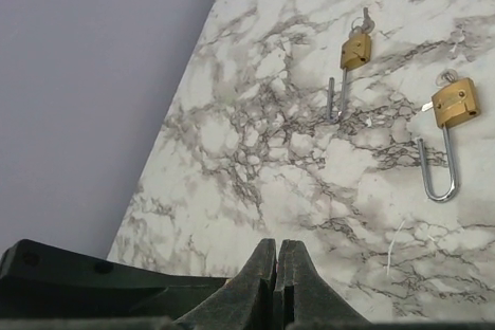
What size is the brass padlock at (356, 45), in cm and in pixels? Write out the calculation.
Physical size ≈ 3.3 cm
Opposite edges: (355, 68), (357, 33)
Size in pixels = √((357 - 355)² + (68 - 33)²) = 35 px
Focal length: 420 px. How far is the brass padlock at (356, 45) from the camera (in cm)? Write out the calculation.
Depth = focal length × physical size / size in pixels = 420 × 3.3 / 35 = 39.6 cm
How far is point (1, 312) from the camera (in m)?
0.192
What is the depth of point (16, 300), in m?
0.197
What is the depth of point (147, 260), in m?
0.589
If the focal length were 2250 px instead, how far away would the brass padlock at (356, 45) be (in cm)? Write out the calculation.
Depth = focal length × physical size / size in pixels = 2250 × 3.3 / 35 = 212.1 cm
